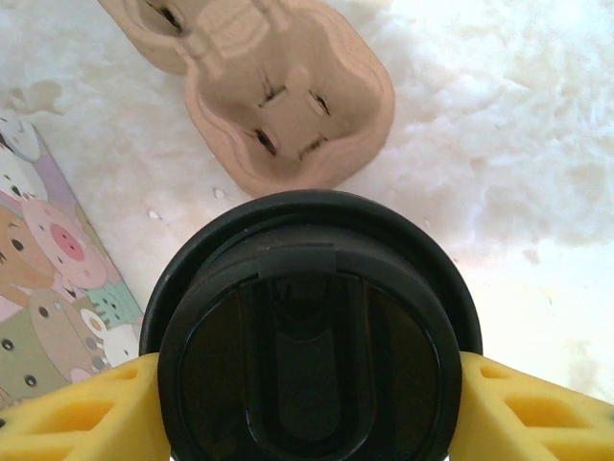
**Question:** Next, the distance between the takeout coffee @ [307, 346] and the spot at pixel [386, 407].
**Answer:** ~2.2cm

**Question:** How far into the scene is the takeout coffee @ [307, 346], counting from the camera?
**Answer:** ~8.3cm

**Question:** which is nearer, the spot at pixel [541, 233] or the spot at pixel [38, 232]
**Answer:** the spot at pixel [38, 232]

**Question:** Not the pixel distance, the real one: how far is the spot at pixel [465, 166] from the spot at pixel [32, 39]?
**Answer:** ~34.5cm

